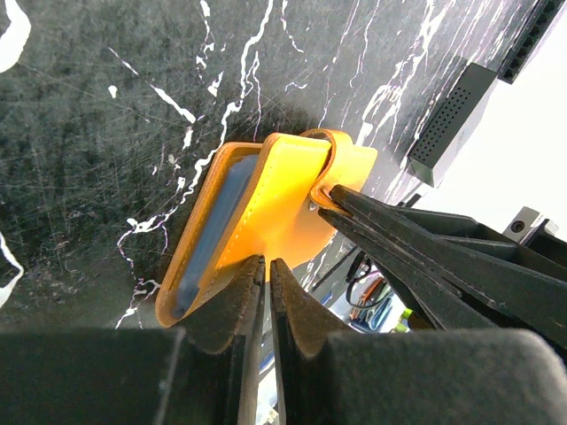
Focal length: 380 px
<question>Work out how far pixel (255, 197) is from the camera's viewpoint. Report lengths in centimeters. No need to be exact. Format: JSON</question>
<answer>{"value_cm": 12}</answer>
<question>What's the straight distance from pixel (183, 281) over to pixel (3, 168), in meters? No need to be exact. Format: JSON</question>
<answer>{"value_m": 0.08}</answer>
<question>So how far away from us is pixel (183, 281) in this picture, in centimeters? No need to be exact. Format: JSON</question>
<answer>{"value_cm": 13}</answer>
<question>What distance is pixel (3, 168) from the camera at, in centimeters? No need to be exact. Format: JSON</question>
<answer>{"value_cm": 7}</answer>
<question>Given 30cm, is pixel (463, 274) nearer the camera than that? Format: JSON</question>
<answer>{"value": true}</answer>
